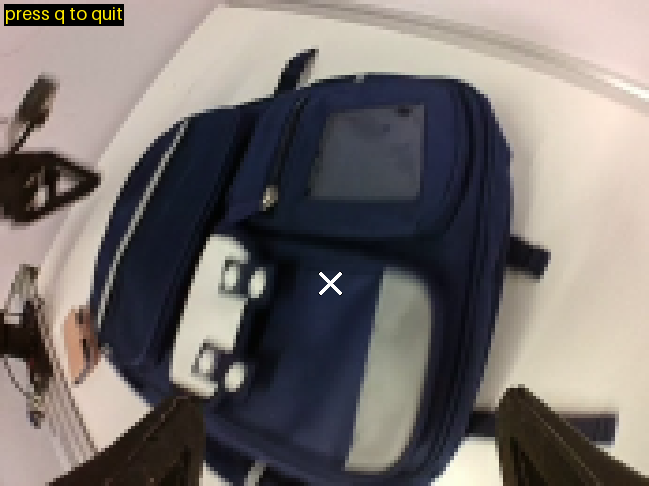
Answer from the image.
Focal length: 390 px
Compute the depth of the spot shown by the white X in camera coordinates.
9.0 inches.
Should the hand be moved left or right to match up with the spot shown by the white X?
Left.
